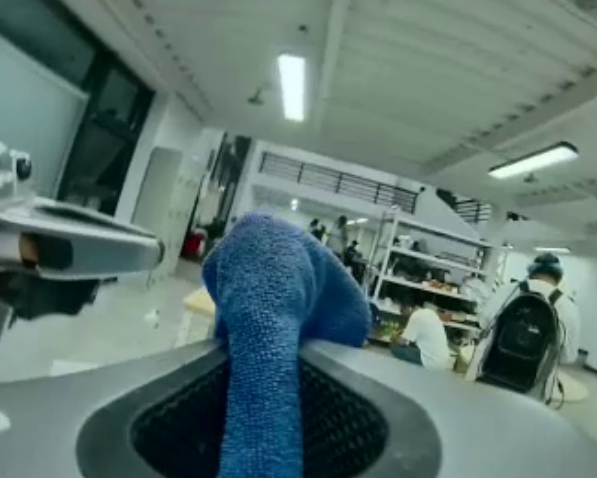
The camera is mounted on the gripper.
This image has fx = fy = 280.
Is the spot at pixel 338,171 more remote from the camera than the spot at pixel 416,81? Yes
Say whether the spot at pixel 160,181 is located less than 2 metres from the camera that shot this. No
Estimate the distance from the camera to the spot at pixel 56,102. 1.63 metres
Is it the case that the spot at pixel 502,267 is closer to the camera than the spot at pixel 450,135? No
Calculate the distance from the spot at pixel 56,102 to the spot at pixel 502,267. 5.53 metres
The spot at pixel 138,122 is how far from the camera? 2.80 metres
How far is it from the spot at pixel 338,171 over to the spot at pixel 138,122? 3.17 metres
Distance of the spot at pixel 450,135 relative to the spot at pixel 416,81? 1.04 metres
